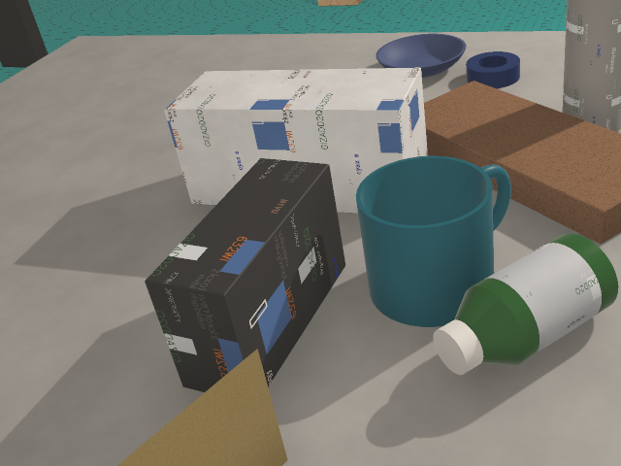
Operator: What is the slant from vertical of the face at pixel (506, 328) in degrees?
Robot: approx. 31°
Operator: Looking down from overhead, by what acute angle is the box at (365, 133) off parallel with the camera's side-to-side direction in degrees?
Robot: approx. 19°
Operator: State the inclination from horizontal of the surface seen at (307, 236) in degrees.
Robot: approx. 90°
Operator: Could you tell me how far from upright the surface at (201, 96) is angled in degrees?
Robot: approx. 90°
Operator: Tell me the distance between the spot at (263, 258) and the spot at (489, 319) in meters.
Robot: approx. 0.139 m
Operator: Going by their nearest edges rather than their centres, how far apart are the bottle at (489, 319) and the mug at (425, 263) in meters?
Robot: approx. 0.011 m
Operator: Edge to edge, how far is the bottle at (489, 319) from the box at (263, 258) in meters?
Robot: approx. 0.098 m
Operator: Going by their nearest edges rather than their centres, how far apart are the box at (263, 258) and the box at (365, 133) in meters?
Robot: approx. 0.066 m
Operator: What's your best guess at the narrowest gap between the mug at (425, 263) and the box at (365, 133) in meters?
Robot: approx. 0.048 m
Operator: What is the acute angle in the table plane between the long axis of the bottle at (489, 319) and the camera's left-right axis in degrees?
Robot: approx. 32°
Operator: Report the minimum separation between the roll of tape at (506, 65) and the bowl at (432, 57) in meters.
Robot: approx. 0.010 m
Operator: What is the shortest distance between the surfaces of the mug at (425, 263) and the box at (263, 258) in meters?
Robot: approx. 0.025 m
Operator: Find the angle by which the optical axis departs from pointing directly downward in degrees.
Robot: approx. 56°
